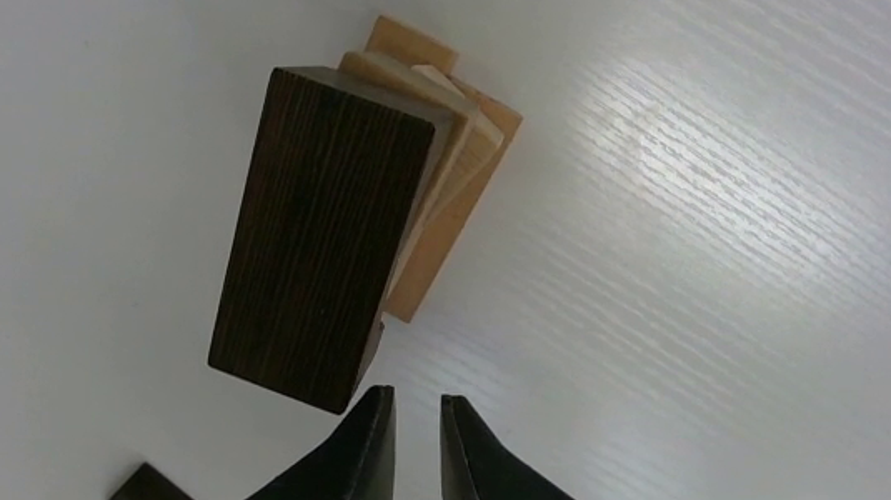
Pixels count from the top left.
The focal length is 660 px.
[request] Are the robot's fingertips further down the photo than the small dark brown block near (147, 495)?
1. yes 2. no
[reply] 2.
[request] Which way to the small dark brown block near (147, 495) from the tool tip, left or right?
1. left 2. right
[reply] 1.
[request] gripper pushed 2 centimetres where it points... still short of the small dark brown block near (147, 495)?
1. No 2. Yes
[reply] 2.
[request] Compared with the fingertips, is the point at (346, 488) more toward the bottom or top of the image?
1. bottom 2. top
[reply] 1.
